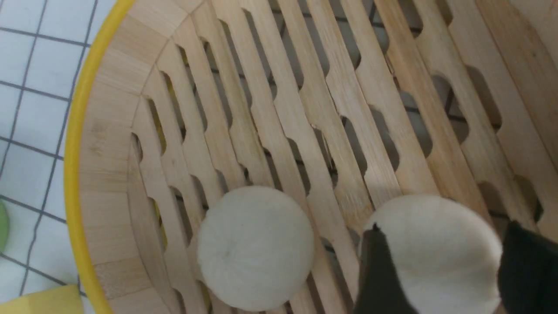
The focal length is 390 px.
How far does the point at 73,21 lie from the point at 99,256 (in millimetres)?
191

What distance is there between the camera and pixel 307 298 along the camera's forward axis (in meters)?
0.186

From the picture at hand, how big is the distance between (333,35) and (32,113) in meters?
0.236

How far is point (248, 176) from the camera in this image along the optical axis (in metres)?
0.203

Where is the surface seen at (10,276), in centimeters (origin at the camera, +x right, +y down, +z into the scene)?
(-20.3, 8.3, 29.0)

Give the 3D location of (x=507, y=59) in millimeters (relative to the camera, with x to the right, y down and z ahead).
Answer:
(88, -42, 159)

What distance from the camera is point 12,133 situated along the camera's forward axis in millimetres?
300

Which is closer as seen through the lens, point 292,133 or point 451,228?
point 451,228

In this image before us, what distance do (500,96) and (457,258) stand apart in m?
0.072

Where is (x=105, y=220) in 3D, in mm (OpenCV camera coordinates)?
(-91, 28, 200)

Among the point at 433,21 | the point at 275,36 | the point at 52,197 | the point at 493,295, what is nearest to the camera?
the point at 493,295

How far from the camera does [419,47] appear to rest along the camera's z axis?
178mm

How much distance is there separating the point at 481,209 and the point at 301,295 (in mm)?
88

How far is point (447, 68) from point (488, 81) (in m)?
0.017

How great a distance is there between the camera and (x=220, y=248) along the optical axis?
160 mm

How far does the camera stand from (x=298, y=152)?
19.5 cm

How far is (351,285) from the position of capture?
178 millimetres

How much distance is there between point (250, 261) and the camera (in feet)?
0.513

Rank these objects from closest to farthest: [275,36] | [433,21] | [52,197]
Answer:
1. [433,21]
2. [275,36]
3. [52,197]

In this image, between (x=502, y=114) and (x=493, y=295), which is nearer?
(x=493, y=295)

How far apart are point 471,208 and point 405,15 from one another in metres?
0.091

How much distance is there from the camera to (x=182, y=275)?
20.7 centimetres

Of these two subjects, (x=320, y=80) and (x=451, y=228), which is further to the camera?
(x=320, y=80)
